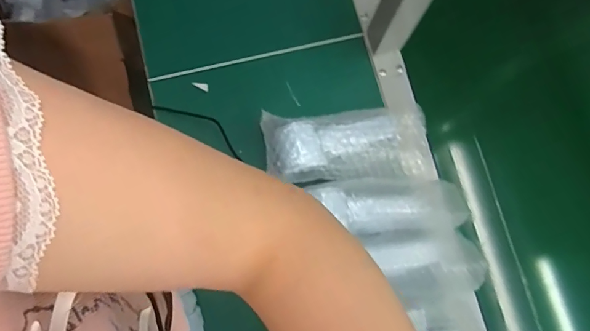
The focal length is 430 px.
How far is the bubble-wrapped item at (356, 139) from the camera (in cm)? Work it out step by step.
Edge pixels: (265, 149), (427, 142)
Real size ≈ 19.7 cm
Size in pixels = √((427 − 265)² + (149 − 142)²) = 162 px
Distance = focal length × real size ÷ size in pixels = 430 × 19.7 ÷ 162 = 52.3 cm
